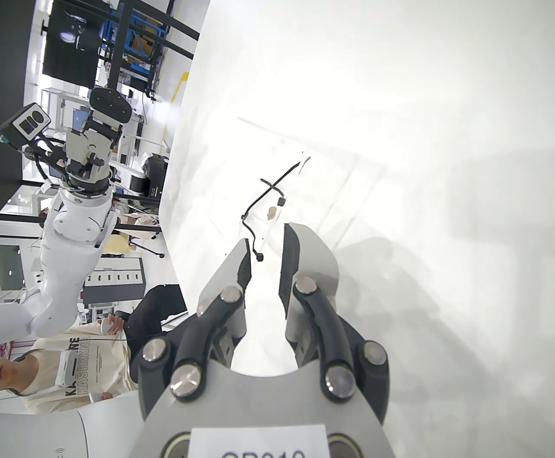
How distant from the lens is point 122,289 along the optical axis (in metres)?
2.504

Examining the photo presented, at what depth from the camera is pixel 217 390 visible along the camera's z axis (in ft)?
0.201

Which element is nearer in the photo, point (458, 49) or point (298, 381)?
point (298, 381)

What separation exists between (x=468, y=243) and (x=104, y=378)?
1331 millimetres

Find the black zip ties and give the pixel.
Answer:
(272, 186)

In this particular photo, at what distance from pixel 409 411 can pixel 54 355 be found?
1276 mm

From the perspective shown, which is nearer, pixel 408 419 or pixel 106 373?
pixel 408 419

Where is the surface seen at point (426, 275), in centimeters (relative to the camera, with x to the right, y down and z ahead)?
(8.3, 2.1, 10.4)

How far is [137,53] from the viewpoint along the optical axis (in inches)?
113.22

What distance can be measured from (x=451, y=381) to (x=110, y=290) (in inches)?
118.40

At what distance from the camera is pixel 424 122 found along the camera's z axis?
106 millimetres

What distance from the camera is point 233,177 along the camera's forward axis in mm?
262

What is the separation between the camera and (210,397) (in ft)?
0.196

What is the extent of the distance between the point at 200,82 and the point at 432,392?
19.94 inches

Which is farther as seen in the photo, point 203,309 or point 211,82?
point 211,82

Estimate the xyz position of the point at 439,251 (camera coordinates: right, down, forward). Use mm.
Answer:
(87, 8, 100)

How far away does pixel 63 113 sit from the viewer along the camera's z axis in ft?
10.053

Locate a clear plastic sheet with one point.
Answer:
(342, 172)

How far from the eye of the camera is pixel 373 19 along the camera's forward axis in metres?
0.130
